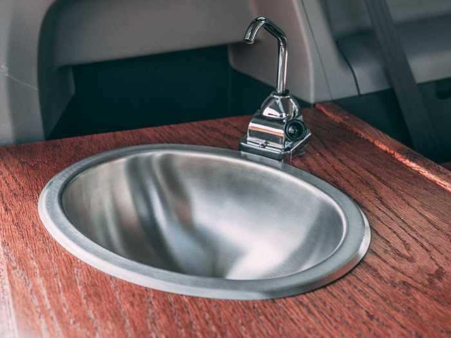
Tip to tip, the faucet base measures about 73 millimeters.
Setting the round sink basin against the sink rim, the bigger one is the round sink basin.
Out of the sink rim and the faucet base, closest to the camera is the sink rim.
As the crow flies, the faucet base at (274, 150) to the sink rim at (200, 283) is 268 millimeters.
